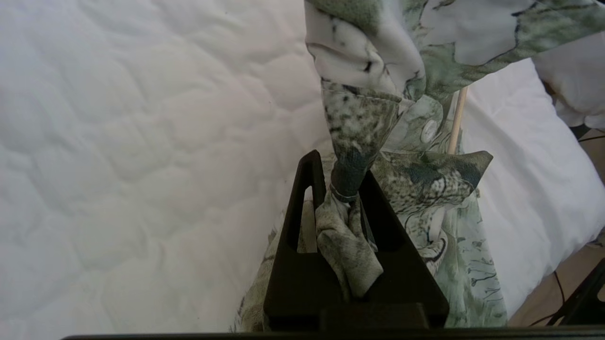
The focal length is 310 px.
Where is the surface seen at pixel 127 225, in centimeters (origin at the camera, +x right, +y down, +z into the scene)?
(-17.0, 5.0, 29.3)

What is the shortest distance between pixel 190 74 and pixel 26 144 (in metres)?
0.166

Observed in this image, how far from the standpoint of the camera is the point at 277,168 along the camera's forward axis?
35.0 cm

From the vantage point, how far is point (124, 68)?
31.5 cm

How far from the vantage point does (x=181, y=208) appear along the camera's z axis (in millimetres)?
308

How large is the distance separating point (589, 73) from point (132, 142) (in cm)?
125.7

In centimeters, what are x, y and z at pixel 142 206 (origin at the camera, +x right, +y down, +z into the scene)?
(-15.7, 3.2, 29.7)

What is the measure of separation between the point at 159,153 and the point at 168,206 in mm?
55

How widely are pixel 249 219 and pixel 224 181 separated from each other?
4.9 centimetres

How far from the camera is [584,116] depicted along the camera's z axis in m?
1.042

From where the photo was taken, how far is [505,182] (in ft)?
1.398

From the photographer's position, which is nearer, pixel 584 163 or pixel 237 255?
pixel 237 255

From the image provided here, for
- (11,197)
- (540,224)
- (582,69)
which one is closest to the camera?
(11,197)

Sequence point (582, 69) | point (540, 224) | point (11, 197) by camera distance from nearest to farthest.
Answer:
point (11, 197) → point (540, 224) → point (582, 69)

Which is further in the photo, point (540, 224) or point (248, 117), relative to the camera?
point (540, 224)

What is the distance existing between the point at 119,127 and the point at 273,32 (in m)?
0.207

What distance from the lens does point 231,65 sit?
0.350 m

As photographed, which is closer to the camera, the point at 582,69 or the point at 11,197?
the point at 11,197

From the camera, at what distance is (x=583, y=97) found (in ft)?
3.230

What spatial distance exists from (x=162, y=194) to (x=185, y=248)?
0.059m

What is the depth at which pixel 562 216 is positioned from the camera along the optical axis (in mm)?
447

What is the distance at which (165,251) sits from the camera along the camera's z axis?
305 mm

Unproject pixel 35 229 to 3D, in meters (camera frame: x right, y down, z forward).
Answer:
(-0.248, 0.052, 0.281)
